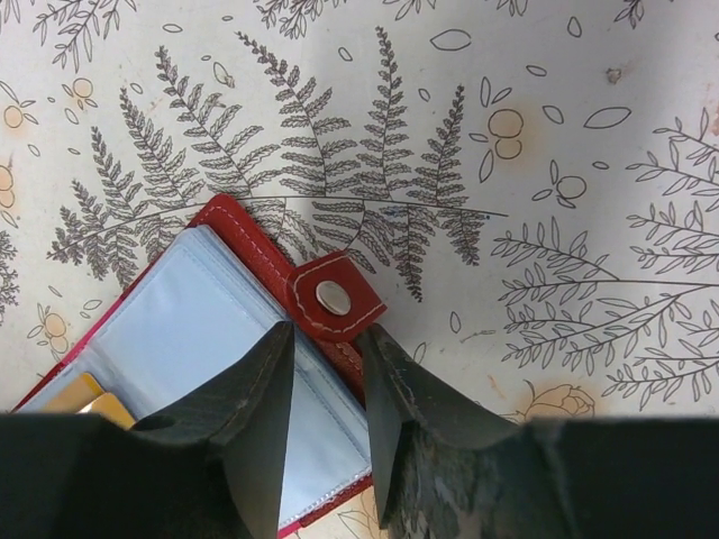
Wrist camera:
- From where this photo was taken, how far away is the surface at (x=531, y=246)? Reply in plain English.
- Around 0.138 meters.
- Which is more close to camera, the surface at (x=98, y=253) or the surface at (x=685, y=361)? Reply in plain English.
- Going with the surface at (x=685, y=361).
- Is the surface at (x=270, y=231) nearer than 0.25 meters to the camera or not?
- yes
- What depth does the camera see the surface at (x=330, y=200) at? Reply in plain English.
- I'd say 0.149 meters.
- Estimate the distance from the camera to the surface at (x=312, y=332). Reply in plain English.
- Approximately 0.143 meters.
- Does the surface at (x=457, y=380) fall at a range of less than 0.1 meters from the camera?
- no
